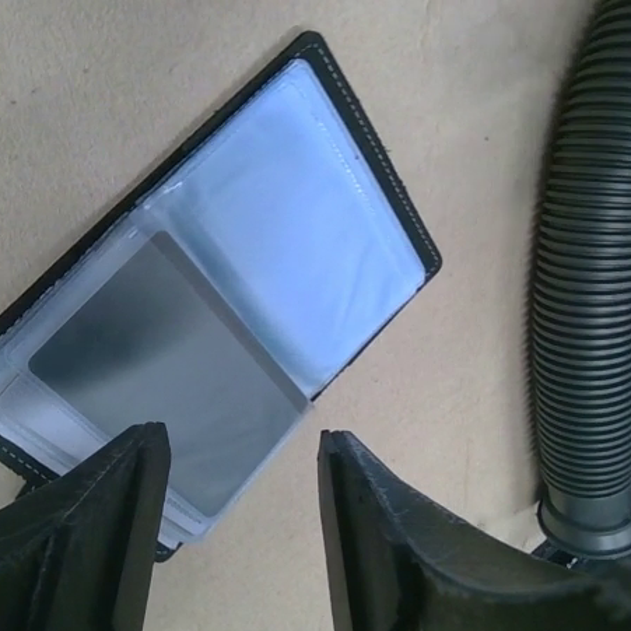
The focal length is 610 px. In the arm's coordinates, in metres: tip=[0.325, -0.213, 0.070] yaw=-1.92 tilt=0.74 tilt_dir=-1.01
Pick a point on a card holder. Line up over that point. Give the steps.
Card holder: at (217, 300)
Going straight down, the gripper lands at: (177, 383)
Error right in the image ≈ 0.013 m
Error up in the image ≈ 0.025 m
Image right, in the arm's axes = (cos(yaw), sin(yaw)) = (cos(-1.92), sin(-1.92)) = (-0.342, -0.940)
Image up, in the arm's axes = (-sin(yaw), cos(yaw)) = (0.940, -0.342)
Move = error right × image right + error up × image up = 0.013 × (-0.342, -0.940) + 0.025 × (0.940, -0.342) = (0.019, -0.021) m
New position = tip + move = (0.325, -0.213) + (0.019, -0.021) = (0.344, -0.234) m
Length of the move = √(0.019² + (-0.021)²) = 0.028 m
Already lined up (within 0.02 m)? 0.028 ≥ 0.02, so no
